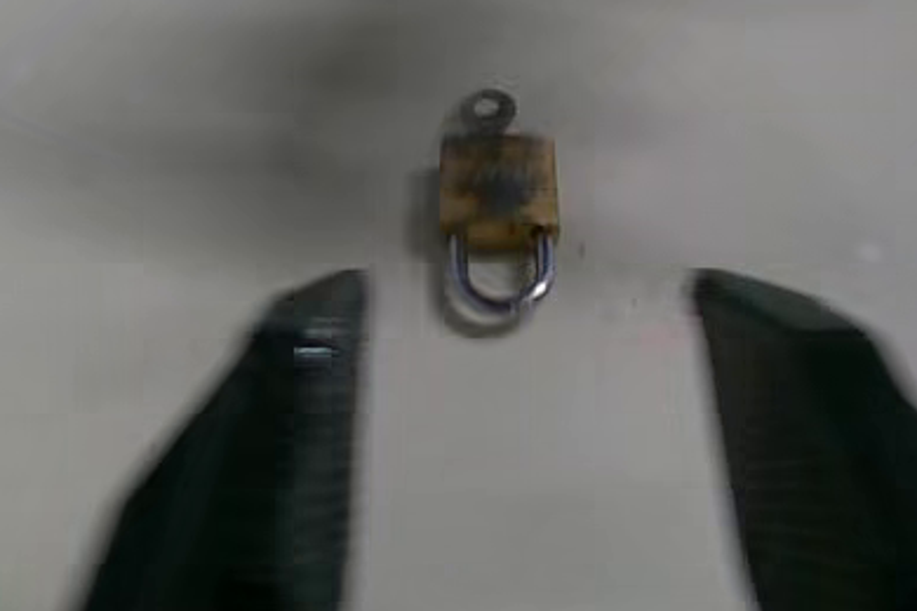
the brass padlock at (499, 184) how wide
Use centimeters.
2.2 centimeters

